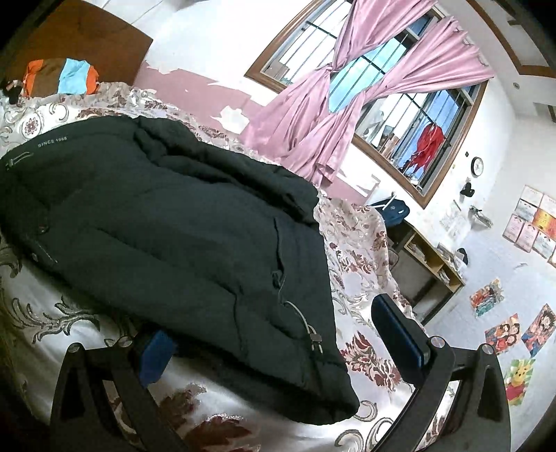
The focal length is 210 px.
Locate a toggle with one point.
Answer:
[314,339]

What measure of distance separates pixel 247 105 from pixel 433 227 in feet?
6.128

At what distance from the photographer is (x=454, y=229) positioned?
63.25 inches

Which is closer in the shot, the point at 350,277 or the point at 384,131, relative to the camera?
the point at 350,277

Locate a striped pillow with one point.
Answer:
[58, 78]

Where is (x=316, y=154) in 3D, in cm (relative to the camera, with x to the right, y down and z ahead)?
(24.5, -53.1, 132.3)

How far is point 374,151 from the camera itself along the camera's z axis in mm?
1376

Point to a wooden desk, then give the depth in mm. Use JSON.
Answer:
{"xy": [431, 264], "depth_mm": 1358}

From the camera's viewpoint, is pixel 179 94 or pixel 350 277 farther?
pixel 179 94

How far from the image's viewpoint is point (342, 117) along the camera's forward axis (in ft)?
4.143

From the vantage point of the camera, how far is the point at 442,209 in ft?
5.013

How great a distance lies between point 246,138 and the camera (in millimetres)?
1331

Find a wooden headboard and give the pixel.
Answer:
(87,38)

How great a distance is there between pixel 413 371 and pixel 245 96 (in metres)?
1.571

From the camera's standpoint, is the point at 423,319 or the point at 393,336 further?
the point at 423,319

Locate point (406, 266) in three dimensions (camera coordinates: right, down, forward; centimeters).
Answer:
(109.6, 26.3, 159.5)

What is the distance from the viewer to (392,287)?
29.19 inches

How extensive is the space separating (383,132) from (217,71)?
4.294ft

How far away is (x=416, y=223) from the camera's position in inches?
62.42

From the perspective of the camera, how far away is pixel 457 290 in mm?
1499

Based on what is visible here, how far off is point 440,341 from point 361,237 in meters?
1.125
